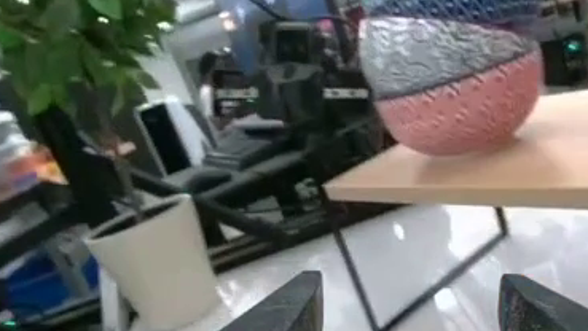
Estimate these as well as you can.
### Which of the flat black crossbar near (443, 280) and the point at (43, 231) is at the front, depth-wise?
The flat black crossbar near (443, 280)

### Which of the point at (34, 19) and the point at (367, 328) is at the front, depth-wise?
The point at (367, 328)

### Which of the point at (164, 131) and the point at (19, 242) is at the front, depth-wise?
The point at (19, 242)

### Straight-line distance, the point at (19, 242) to the flat black crossbar near (443, 280)? A rough figure will do. Say it as you would aloud.
Twenty-eight inches

